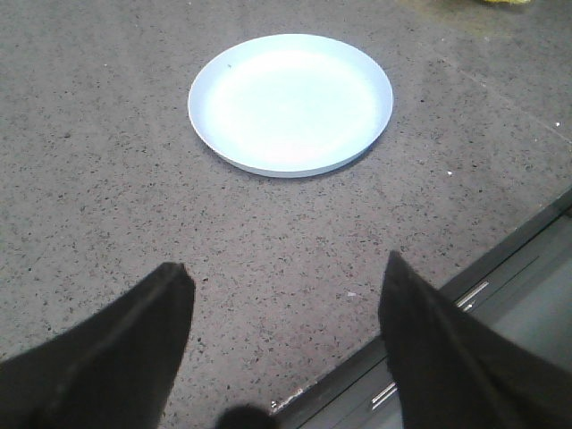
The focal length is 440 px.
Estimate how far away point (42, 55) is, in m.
0.47
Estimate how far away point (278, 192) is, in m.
0.35
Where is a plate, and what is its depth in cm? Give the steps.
Location: (284, 105)
Opposite edges: (189, 105), (391, 105)
Size in the image = 391 − 189 = 202 px
Physical size ≈ 18.0 cm
Depth = focal length × physical size / size in the image = 440 × 18.0 / 202 = 39.2 cm
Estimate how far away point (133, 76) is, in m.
0.45
